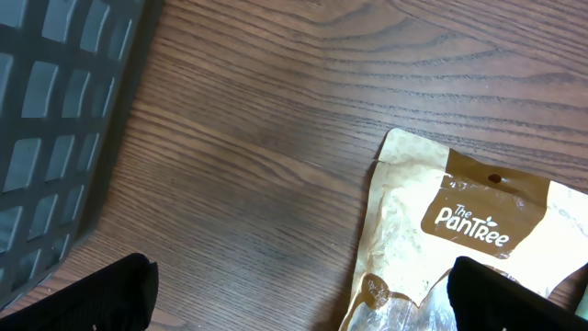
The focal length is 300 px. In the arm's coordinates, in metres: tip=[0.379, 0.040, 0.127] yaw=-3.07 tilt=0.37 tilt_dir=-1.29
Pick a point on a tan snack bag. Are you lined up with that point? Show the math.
Tan snack bag: pixel (456, 207)
Spot straight below the gripper: (308, 192)
Error right in the image ≈ 0.103 m
Error up in the image ≈ -0.003 m
Image right, in the arm's axes = (cos(yaw), sin(yaw)) = (cos(-3.07), sin(-3.07)) = (-0.997, -0.072)
Image up, in the arm's axes = (-sin(yaw), cos(yaw)) = (0.072, -0.997)
Move = error right × image right + error up × image up = 0.103 × (-0.997, -0.072) + (-0.003) × (0.072, -0.997) = (-0.103, -0.004) m
New position = tip + move = (0.379, 0.040) + (-0.103, -0.004) = (0.276, 0.036) m
Length of the move = √((-0.103)² + (-0.004)²) = 0.103 m
Lined up (within 0.02 m)? 0.103 ≥ 0.02, so no
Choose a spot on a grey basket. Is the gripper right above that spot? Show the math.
Grey basket: pixel (68, 38)
Spot straight below the gripper: (308, 192)
Error right in the image ≈ -0.113 m
Error up in the image ≈ 0.089 m
Image right, in the arm's axes = (cos(yaw), sin(yaw)) = (cos(-3.07), sin(-3.07)) = (-0.997, -0.072)
Image up, in the arm's axes = (-sin(yaw), cos(yaw)) = (0.072, -0.997)
Move = error right × image right + error up × image up = -0.113 × (-0.997, -0.072) + 0.089 × (0.072, -0.997) = (0.119, -0.081) m
New position = tip + move = (0.379, 0.040) + (0.119, -0.081) = (0.498, -0.041) m
Length of the move = √(0.119² + (-0.081)²) = 0.144 m
Lined up (within 0.02 m)? 0.144 ≥ 0.02, so no
